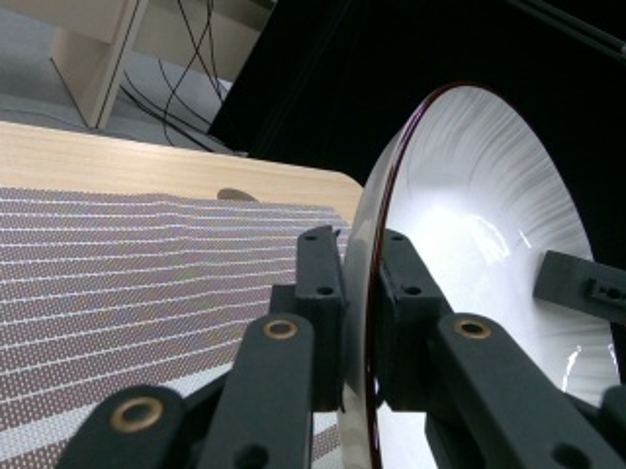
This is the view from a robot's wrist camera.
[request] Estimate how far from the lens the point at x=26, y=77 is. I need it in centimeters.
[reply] About 165.4 centimeters.
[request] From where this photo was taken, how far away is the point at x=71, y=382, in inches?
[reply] About 7.5 inches.
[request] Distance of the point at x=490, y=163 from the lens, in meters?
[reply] About 0.183 meters.
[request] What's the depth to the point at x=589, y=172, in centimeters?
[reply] About 104.6 centimeters.
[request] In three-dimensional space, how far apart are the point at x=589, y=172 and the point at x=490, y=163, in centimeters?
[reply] About 106.6 centimeters.
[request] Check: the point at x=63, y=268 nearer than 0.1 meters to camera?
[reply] No.
